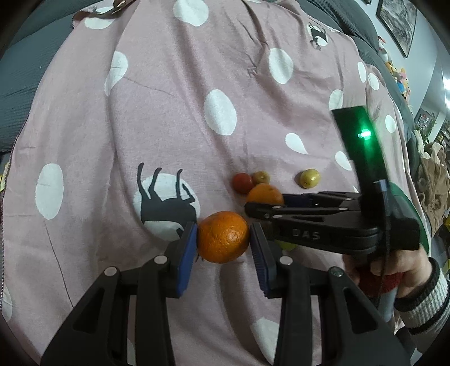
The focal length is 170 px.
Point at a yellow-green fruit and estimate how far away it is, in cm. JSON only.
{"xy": [310, 178], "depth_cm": 27.7}
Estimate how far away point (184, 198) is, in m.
0.17
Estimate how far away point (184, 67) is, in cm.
20.5
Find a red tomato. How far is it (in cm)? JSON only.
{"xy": [242, 183], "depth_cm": 24.3}
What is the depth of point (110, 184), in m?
0.15
